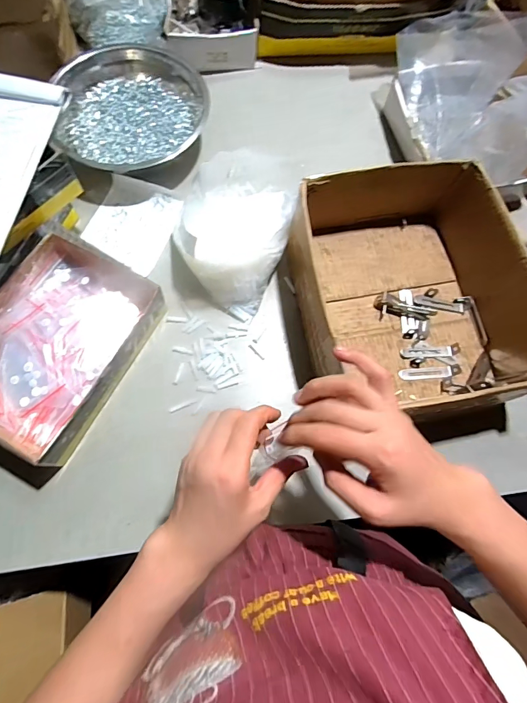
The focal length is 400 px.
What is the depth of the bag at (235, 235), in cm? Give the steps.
Endpoints: (275, 157), (211, 299)
Actual span ≈ 22.2 cm
Span in the image = √((275 - 211)² + (299 - 157)²) = 156 px
Distance = focal length × actual span / span in the image = 400 × 22.2 / 156 = 56.9 cm
